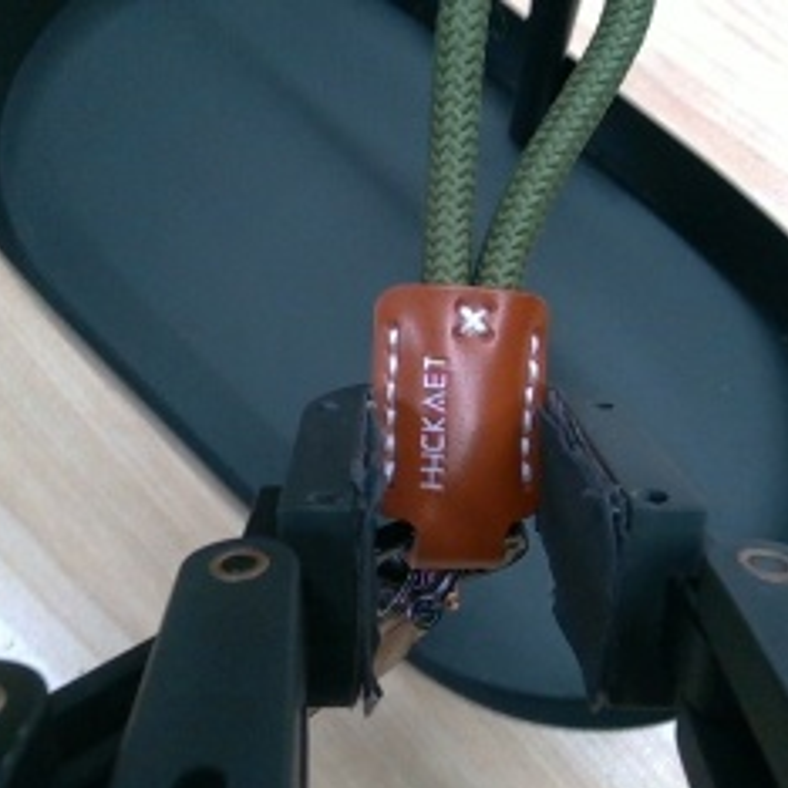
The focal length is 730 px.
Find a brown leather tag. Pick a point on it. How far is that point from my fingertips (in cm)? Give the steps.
Where the fingertips would meet: at (454, 446), depth ≈ 11.2 cm
Brown leather tag: at (459, 335), depth ≈ 8.3 cm
Forward = object depth − fingertip depth = 8.3 − 11.2 = -2.9 cm
Right of the fingertips ≈ -0.2 cm
Down from the fingertips ≈ -1.4 cm
Distance = √(forward² + right² + down²) = √((-2.9)² + (-0.2)² + (-1.4)²) = 3.2 cm
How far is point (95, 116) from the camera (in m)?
0.24
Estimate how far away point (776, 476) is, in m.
0.21
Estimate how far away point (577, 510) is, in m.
0.08
